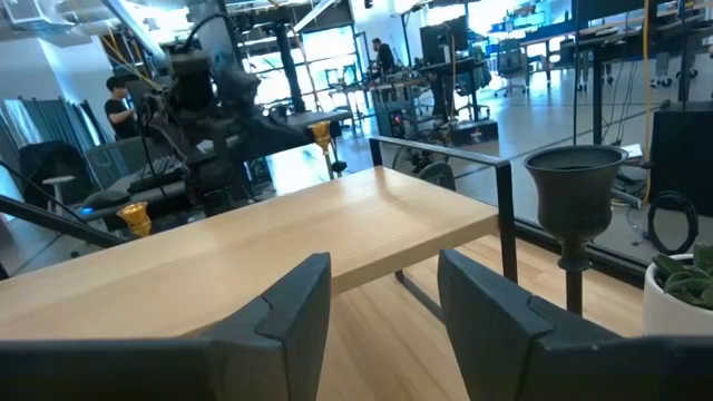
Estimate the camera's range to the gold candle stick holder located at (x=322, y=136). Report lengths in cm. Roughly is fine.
55 centimetres
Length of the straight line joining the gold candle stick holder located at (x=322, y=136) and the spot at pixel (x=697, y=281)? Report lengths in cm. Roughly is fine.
45 centimetres
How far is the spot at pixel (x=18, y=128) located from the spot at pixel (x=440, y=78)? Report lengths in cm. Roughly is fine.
442 centimetres
